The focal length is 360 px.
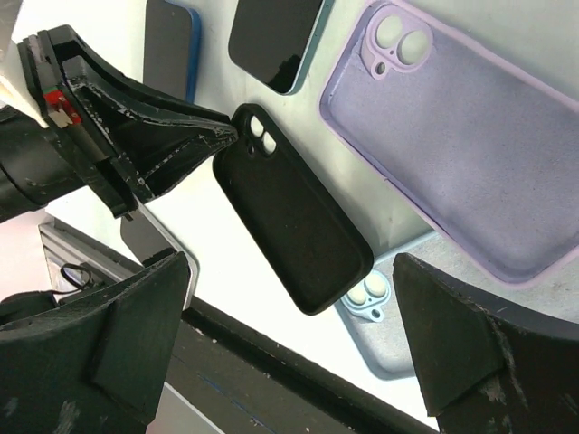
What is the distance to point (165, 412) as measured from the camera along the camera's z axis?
1.687ft

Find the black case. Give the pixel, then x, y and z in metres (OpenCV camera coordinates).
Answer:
[298,218], at (0.004, -0.001, 0.252)

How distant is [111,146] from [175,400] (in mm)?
404

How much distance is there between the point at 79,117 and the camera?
0.598 ft

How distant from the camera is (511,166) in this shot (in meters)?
0.155

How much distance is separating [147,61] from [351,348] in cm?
30.6

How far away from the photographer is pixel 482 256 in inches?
6.67

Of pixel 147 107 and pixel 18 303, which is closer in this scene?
pixel 147 107

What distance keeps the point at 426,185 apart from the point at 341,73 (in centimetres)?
8.2

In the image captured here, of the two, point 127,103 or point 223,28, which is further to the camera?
point 223,28

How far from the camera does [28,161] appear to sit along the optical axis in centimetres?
19.5

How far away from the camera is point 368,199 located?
8.66 inches

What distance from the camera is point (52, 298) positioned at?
460 mm

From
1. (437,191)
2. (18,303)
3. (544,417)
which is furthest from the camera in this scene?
(18,303)

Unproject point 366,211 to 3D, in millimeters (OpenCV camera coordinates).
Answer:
(46, -5, 222)

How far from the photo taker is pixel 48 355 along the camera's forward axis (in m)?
0.065

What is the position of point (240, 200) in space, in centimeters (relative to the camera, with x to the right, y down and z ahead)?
(-4.4, -1.6, 29.2)

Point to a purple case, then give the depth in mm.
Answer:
(461, 154), 169 mm

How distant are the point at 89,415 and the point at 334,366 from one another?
8.76 inches
